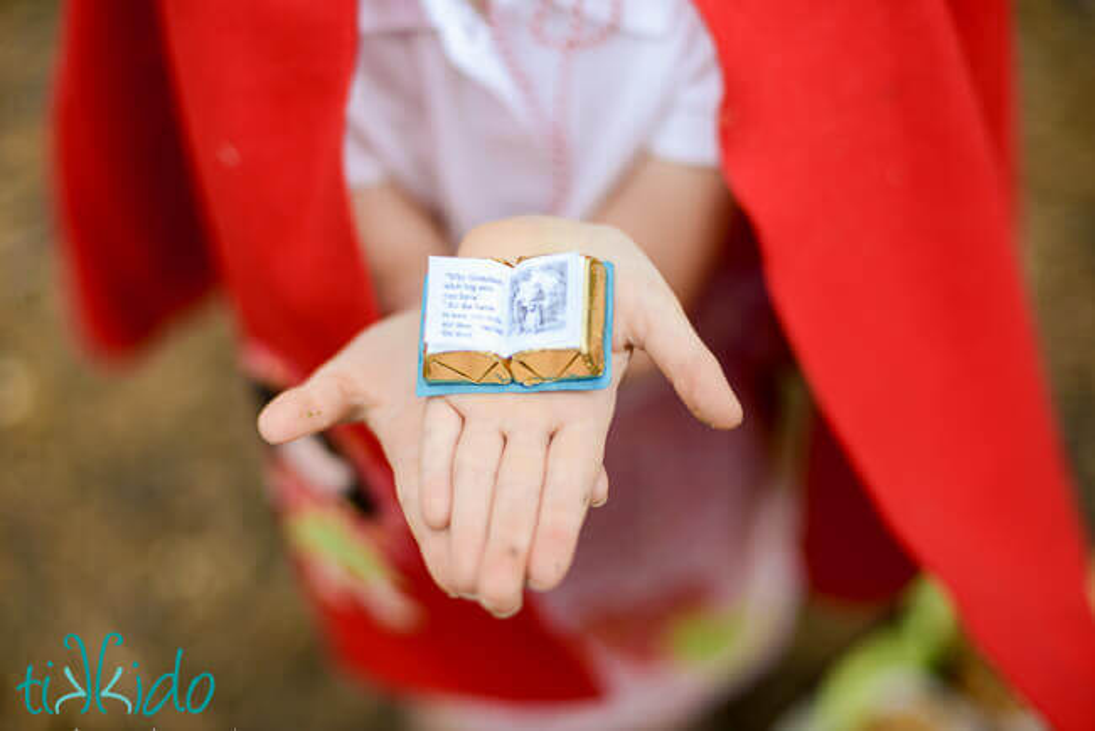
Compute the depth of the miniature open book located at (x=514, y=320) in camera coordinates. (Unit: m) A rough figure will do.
about 0.40 metres
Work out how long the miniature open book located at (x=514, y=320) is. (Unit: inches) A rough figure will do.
about 2 inches
